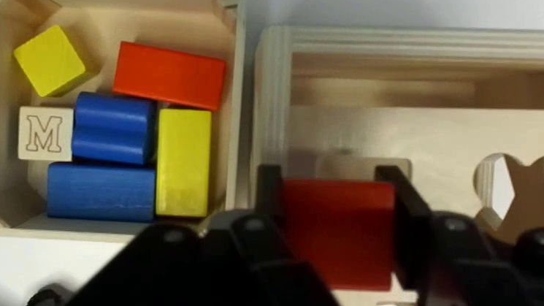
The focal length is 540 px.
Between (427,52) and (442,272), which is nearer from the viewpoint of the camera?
(442,272)

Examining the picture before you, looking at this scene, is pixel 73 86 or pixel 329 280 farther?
pixel 73 86

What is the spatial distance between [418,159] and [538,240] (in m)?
0.078

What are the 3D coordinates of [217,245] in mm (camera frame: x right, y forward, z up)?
(-13, 125, -22)

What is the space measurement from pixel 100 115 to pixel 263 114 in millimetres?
134

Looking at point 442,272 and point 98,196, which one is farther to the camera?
point 98,196

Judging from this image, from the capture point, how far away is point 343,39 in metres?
0.188

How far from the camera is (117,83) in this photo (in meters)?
0.289

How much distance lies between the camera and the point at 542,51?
193mm

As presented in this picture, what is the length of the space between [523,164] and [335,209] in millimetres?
95

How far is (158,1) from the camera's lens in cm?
28.8

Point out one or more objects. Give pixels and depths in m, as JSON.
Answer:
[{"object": "orange cube", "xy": [339, 241], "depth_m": 0.151}]

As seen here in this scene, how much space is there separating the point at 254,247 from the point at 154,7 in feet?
0.740

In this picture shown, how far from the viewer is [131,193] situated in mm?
293

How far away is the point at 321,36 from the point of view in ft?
0.615

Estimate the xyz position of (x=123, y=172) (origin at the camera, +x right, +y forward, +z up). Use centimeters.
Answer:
(-8.2, 29.2, -1.1)

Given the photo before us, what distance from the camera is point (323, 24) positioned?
328 mm

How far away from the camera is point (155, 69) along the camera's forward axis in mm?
291
